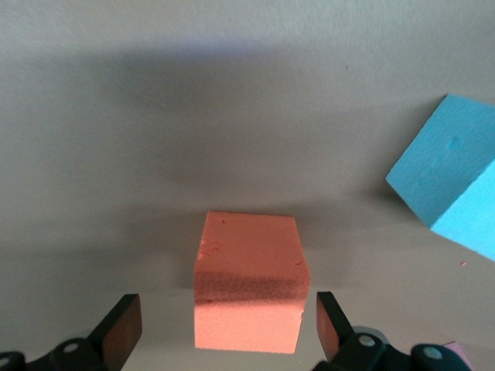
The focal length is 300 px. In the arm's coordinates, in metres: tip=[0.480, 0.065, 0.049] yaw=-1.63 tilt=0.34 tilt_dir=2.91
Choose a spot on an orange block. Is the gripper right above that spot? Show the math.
Orange block: pixel (251, 272)
Spot straight below the gripper: (229, 295)
Gap right in the picture ≈ 0.013 m
Gap up in the picture ≈ 0.019 m
Picture right, in the arm's axes = (cos(yaw), sin(yaw)) = (cos(-1.63), sin(-1.63)) = (-0.059, -0.998)
Picture up, in the arm's axes = (-sin(yaw), cos(yaw)) = (0.998, -0.059)
Move = gap right × picture right + gap up × picture up = 0.013 × (-0.059, -0.998) + 0.019 × (0.998, -0.059) = (0.018, -0.014) m
Target = tip + move = (0.480, 0.065) + (0.018, -0.014) = (0.498, 0.051) m
Length of the move = √(0.018² + (-0.014)²) = 0.023 m
Lined up (within 0.02 m)? 0.023 ≥ 0.02, so no
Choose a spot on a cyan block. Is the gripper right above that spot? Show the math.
Cyan block: pixel (442, 175)
Spot straight below the gripper: (229, 295)
Gap right in the picture ≈ 0.106 m
Gap up in the picture ≈ 0.065 m
Picture right, in the arm's axes = (cos(yaw), sin(yaw)) = (cos(-1.63), sin(-1.63)) = (-0.059, -0.998)
Picture up, in the arm's axes = (-sin(yaw), cos(yaw)) = (0.998, -0.059)
Move = gap right × picture right + gap up × picture up = 0.106 × (-0.059, -0.998) + 0.065 × (0.998, -0.059) = (0.059, -0.110) m
Target = tip + move = (0.480, 0.065) + (0.059, -0.110) = (0.539, -0.045) m
Length of the move = √(0.059² + (-0.110)²) = 0.125 m
Lined up (within 0.02 m)? 0.125 ≥ 0.02, so no
